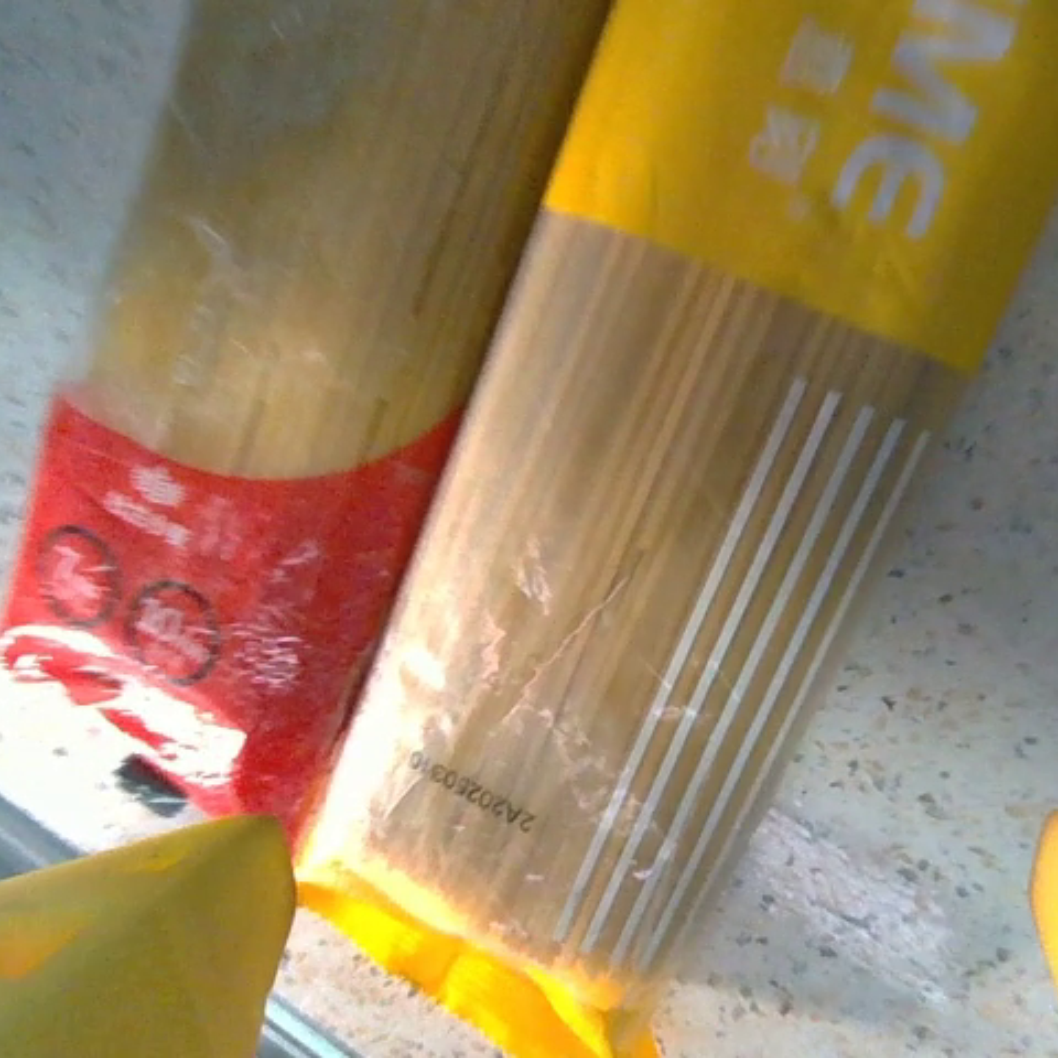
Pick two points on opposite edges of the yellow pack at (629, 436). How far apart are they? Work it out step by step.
True span ≈ 7.3 cm
Edges: (486, 369), (873, 550)
Apparent span = sqrt((873 - 486)^2 + (550 - 369)^2) = 427 px
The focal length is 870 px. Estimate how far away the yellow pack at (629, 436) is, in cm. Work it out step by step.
Distance = focal length * true span / apparent span = 870 * 7.3 / 427 = 14.9 cm
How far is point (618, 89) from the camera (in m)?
0.14
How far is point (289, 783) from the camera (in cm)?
17.3
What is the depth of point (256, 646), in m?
0.16
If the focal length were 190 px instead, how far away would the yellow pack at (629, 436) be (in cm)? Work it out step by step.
Distance = focal length * true span / apparent span = 190 * 7.3 / 427 = 3.2 cm
